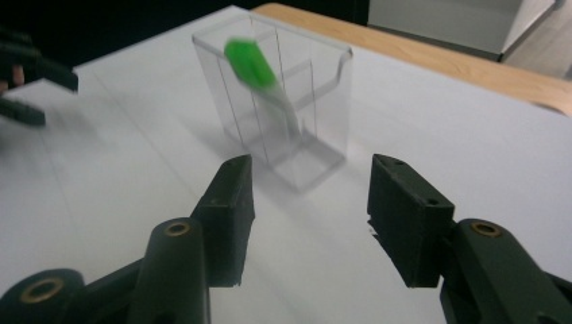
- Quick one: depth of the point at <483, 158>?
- It's about 24.4cm away.
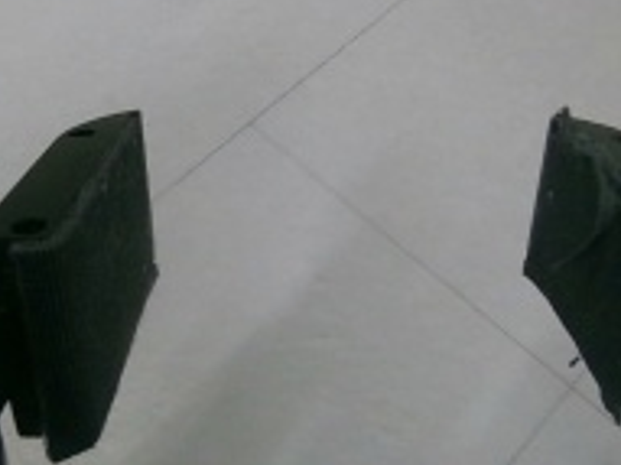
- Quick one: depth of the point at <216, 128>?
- It's about 17.2cm away.
